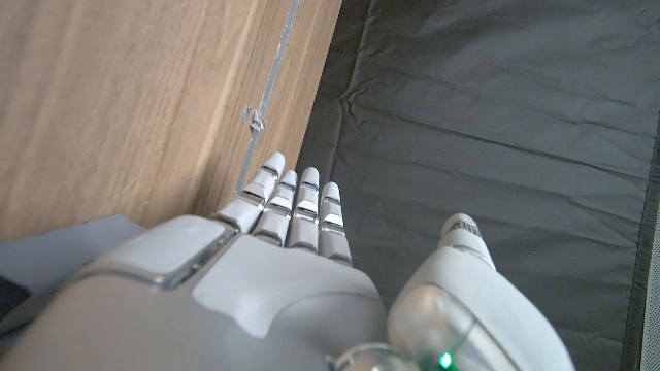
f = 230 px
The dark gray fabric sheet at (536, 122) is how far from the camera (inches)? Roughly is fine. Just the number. 22
